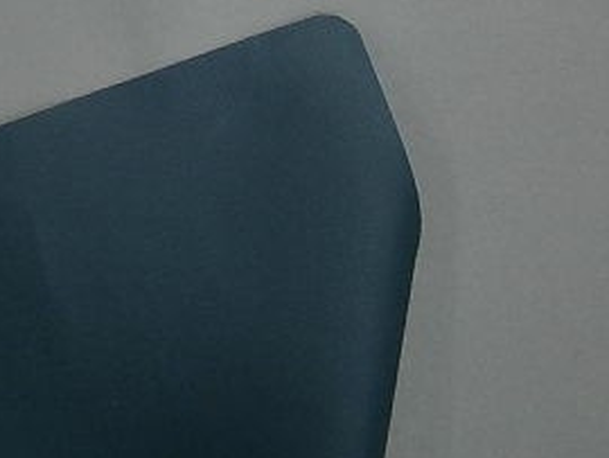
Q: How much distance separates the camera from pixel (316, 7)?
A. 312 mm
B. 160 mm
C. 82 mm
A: A. 312 mm
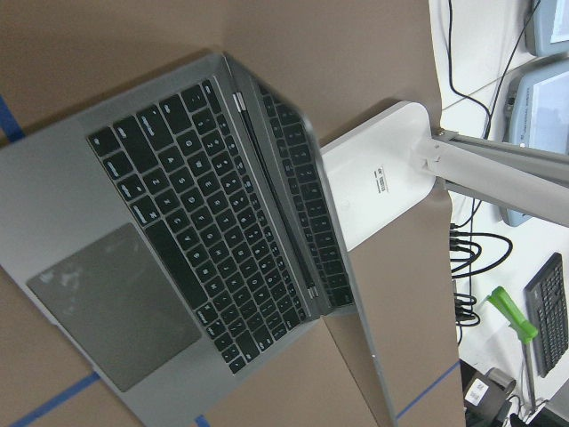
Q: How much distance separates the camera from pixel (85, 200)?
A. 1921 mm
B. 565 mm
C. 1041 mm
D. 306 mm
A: D. 306 mm
